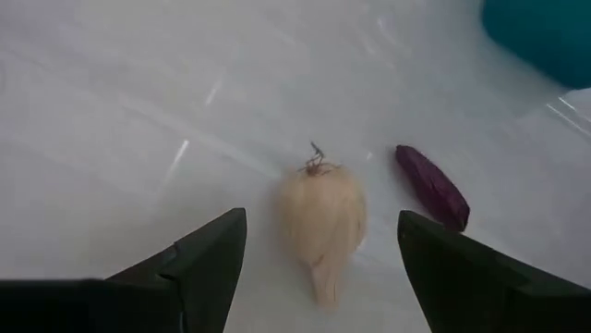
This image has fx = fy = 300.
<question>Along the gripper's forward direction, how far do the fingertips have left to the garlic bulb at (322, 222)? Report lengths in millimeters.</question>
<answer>10mm</answer>
